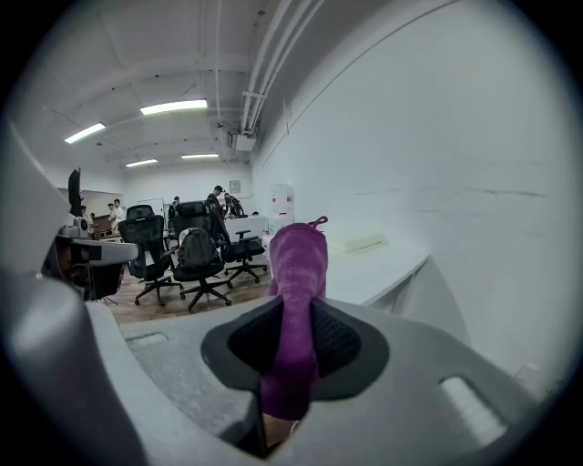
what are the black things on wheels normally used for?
they're office chairs, used for sitting on, usually at a desk.
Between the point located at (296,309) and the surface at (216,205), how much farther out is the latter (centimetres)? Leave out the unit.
154.2
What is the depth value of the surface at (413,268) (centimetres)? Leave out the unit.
42.0
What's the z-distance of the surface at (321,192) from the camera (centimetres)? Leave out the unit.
134.4
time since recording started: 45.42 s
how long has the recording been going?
it's been going for 45.42 seconds.
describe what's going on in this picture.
a gripper with black fingertips is holding a purple item in a white-walled office or workshop. behind it there are black office chairs, a white table along the wall and a few people further back. long bright lights hang from the ceiling.
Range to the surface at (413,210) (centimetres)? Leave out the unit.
58.4
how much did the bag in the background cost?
can't tell from a photo.
